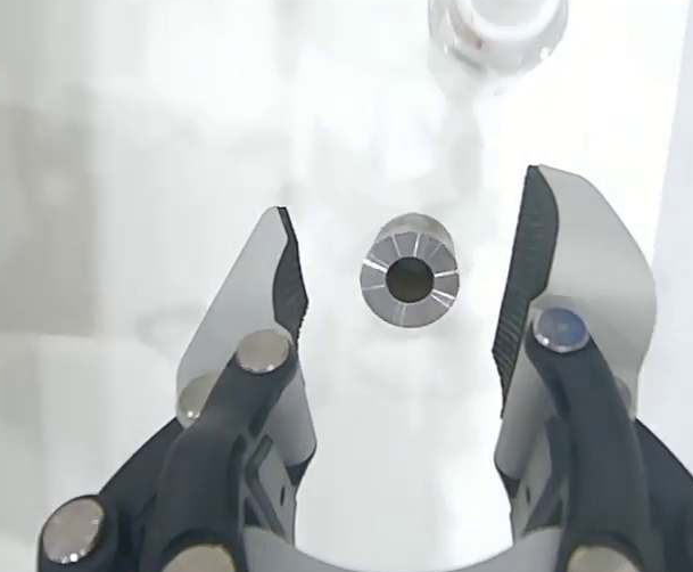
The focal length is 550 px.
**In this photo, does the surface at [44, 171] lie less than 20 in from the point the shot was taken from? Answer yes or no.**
Yes

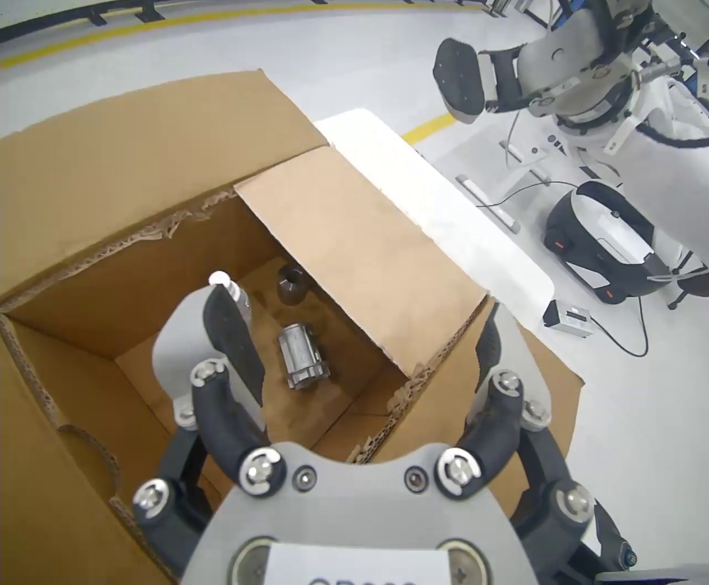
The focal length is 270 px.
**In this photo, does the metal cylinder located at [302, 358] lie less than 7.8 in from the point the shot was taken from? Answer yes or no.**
No

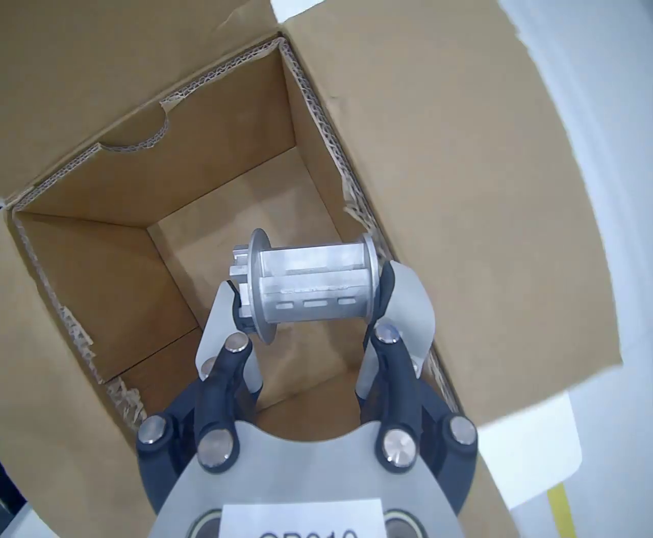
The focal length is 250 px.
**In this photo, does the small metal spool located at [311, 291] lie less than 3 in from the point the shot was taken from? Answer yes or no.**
No

